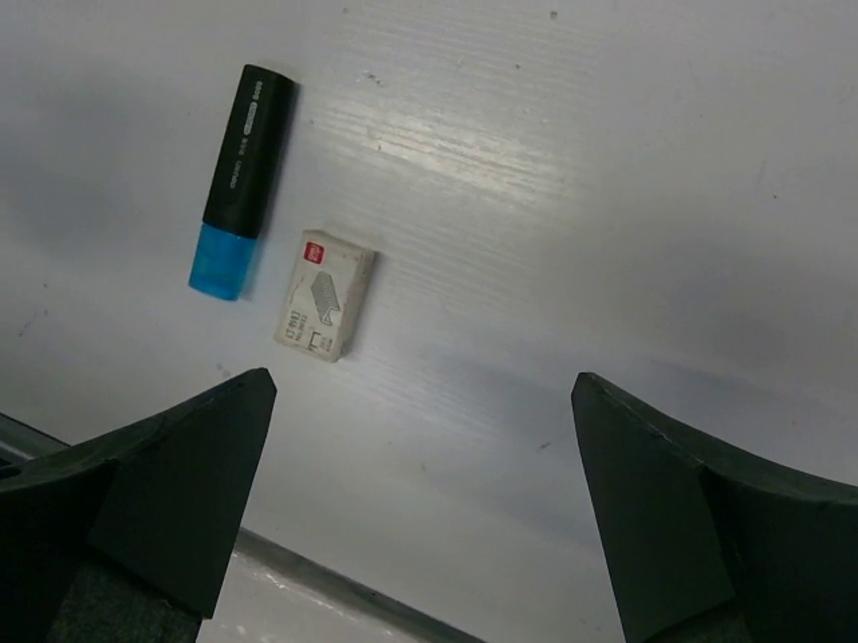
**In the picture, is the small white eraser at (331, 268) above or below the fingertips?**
above

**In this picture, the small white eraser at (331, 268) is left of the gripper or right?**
left

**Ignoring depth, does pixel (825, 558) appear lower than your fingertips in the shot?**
yes

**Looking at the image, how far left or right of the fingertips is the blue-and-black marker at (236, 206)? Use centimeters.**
left 8.7 cm

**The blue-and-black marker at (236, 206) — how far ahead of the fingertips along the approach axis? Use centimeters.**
about 10.8 cm

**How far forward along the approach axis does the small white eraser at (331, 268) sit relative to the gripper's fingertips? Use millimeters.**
about 82 mm

